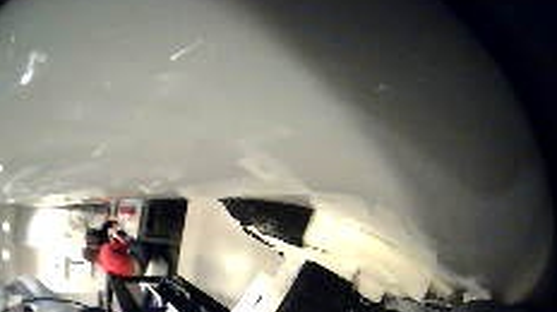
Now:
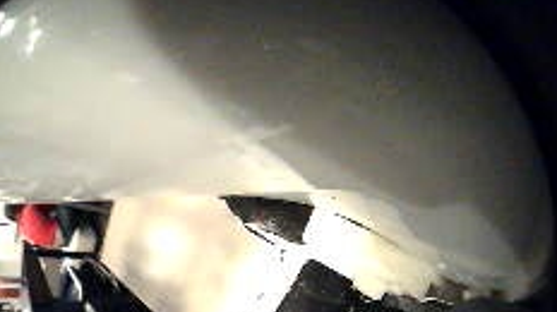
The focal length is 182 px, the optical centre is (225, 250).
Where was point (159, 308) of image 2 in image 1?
[218, 295]
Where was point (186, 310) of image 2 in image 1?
[234, 293]
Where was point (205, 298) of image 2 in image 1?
[244, 282]
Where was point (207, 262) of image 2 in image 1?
[244, 259]
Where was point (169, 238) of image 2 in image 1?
[221, 249]
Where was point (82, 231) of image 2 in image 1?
[156, 261]
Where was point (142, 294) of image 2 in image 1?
[207, 289]
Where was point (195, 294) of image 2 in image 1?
[239, 280]
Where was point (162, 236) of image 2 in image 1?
[217, 249]
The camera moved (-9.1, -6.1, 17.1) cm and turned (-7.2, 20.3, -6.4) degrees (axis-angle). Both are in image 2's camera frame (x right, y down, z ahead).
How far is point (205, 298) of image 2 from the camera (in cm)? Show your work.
In image 1: (244, 282)
Lens distortion: small
Corrected for the turn = (244, 282) rotated by (7.2, -20.3, 6.4) degrees = (176, 257)
Disparity in y = 257 − 298 = -41 px
Pixels from centre = 257 − 250 = 7 px
Depth = (focal length × move down − pixels from centre × move ahead) ÷ disparity = (182 × (-6.1) − 7 × 17.1) ÷ (-41) = (-1110.2 − 119.7) ÷ (-41) = -1229.9 ÷ (-41) = 30.0 cm
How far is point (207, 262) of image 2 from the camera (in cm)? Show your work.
In image 1: (244, 259)
Lens distortion: small
Corrected for the turn = (244, 259) rotated by (7.2, -20.3, 6.4) degrees = (179, 234)
Disparity in x = 179 − 207 = -28 px
Pixels from centre = 179 − 225 = -46 px
Depth = (focal length × move right − pixels from centre × move ahead) ÷ disparity = (182 × (-9.1) − (-46) × 17.1) ÷ (-28) = (-1656.2 − (-786.6)) ÷ (-28) = -869.6 ÷ (-28) = 31.1 cm
